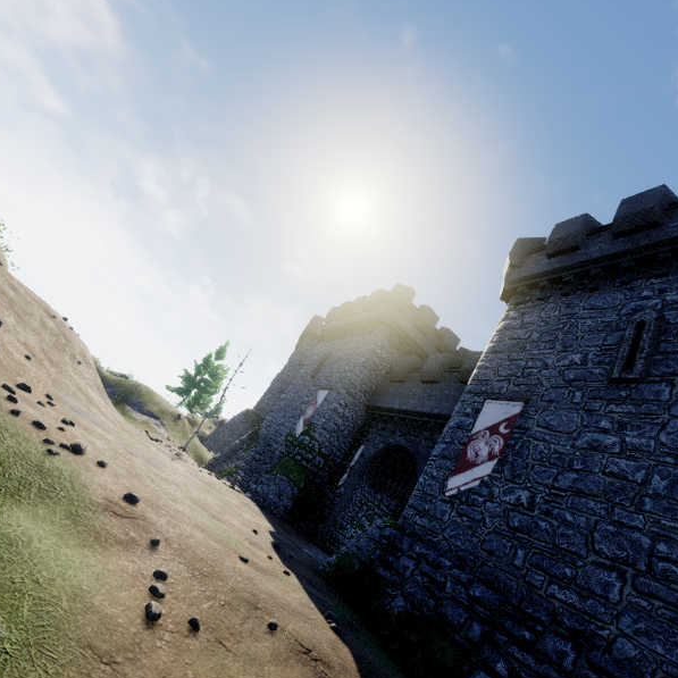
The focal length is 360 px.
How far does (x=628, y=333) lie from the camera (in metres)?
11.1

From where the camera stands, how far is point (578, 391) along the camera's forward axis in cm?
1117

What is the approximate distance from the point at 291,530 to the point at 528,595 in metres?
12.0

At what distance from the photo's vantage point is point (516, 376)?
44.0 ft

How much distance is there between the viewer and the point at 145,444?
13709 millimetres

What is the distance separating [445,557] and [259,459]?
17.1m

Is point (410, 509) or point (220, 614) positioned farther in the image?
point (410, 509)

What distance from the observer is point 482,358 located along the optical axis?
15.6 metres

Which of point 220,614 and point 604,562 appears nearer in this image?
point 220,614

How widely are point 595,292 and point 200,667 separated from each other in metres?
15.3

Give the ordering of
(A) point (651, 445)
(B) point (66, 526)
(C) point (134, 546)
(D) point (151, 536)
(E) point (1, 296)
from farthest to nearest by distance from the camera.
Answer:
(E) point (1, 296) > (A) point (651, 445) > (D) point (151, 536) > (C) point (134, 546) > (B) point (66, 526)

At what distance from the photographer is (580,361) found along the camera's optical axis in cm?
1182

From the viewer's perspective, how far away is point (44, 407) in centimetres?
851

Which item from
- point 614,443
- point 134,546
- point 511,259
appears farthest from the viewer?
point 511,259

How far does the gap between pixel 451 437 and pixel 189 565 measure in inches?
407

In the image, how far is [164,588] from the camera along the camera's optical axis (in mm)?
4717

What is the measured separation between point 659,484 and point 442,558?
5.64 m

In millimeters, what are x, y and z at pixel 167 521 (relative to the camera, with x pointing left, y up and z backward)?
(3177, -3398, -6696)

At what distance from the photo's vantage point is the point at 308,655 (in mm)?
5572

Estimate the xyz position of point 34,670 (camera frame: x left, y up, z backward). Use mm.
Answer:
(2425, -2646, -2864)

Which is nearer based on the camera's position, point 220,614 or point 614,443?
point 220,614

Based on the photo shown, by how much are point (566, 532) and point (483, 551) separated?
7.32 ft

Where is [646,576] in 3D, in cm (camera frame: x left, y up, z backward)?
(-615, -475, -731)
